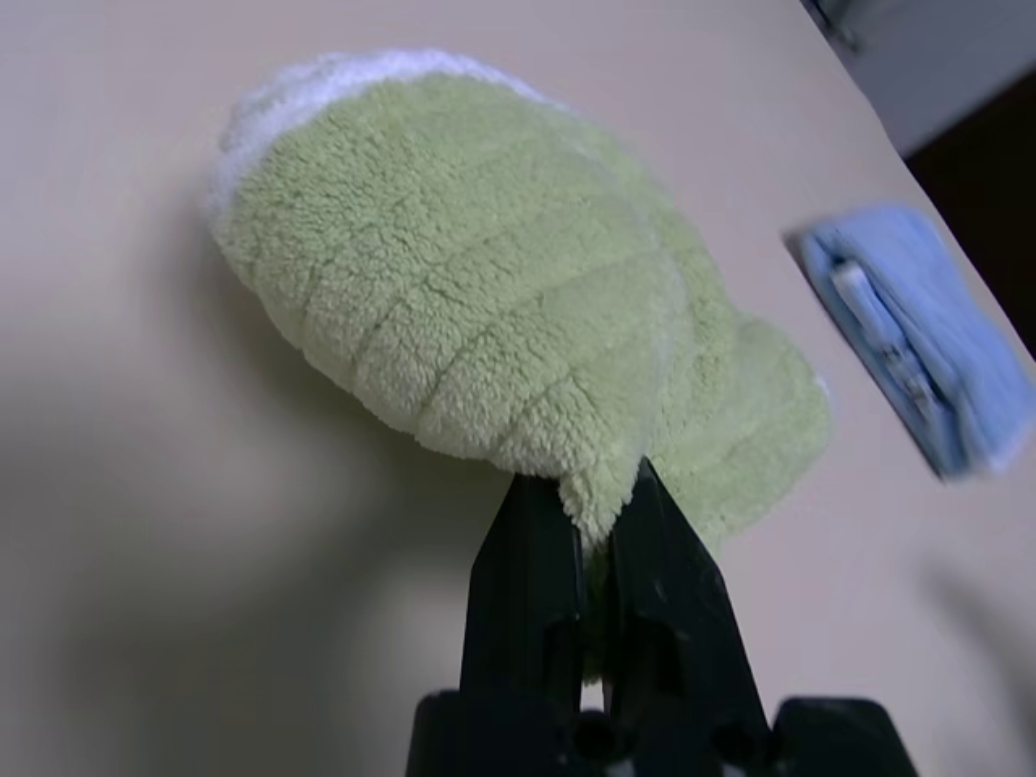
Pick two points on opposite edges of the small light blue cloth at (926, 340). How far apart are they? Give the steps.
Physical size ≈ 16.8 cm
Edge pixels: (847, 215), (1006, 465)
Size in the image = √((1006 - 847)² + (465 - 215)²) = 296 px
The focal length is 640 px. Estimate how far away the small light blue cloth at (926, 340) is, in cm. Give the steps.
Depth = focal length · physical size / size in the image = 640 · 16.8 / 296 = 36.3 cm
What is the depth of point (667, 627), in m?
0.07
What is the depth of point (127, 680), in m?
0.12
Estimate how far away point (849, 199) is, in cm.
49.8
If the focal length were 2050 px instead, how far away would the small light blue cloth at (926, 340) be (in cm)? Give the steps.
Depth = focal length · physical size / size in the image = 2050 · 16.8 / 296 = 116.4 cm
